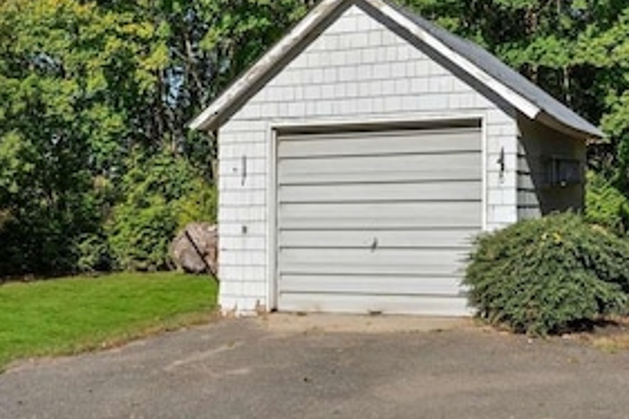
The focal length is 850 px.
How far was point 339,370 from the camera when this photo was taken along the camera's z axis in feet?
25.5

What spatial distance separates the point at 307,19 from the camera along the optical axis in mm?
10780

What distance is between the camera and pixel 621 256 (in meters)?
9.18

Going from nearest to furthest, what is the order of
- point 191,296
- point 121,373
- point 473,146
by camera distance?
1. point 121,373
2. point 473,146
3. point 191,296

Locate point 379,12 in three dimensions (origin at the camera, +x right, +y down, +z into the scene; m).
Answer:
(0.81, -2.47, 10.51)

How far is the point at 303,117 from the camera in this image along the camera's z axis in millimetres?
10888

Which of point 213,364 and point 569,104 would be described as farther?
point 569,104

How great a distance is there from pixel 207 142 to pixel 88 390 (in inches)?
528

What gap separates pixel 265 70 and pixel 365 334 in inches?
145

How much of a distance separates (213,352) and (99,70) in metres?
12.1

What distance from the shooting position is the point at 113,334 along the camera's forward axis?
995 cm

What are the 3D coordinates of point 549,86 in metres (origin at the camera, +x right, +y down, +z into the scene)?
(5.74, -3.02, 20.69)

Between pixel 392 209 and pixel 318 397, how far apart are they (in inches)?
165

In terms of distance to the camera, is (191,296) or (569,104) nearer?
(191,296)

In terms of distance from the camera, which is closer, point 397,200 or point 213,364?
point 213,364

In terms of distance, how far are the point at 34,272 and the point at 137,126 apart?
14.6 feet

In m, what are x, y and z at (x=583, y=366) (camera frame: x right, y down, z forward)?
(2.28, 1.31, 7.44)

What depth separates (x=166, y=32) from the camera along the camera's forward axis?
62.5 ft

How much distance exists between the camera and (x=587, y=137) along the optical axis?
1375cm

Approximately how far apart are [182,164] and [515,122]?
1048cm

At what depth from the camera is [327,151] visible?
1093 cm

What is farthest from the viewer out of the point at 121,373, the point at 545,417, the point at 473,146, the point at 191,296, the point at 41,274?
the point at 41,274

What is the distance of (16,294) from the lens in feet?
45.9
